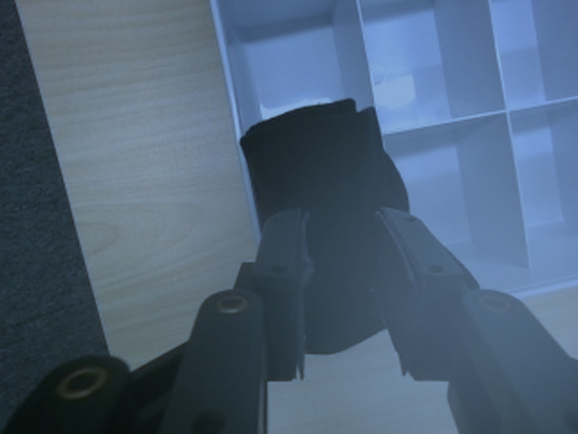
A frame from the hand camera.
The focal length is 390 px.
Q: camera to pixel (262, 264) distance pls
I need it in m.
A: Approximately 0.079 meters
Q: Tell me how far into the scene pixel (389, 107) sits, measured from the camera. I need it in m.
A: Approximately 0.228 meters
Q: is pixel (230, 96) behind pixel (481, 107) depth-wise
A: No
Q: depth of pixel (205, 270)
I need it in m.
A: Approximately 0.231 meters
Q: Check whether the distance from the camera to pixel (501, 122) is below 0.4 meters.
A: Yes
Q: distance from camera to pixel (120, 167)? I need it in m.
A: Approximately 0.225 meters
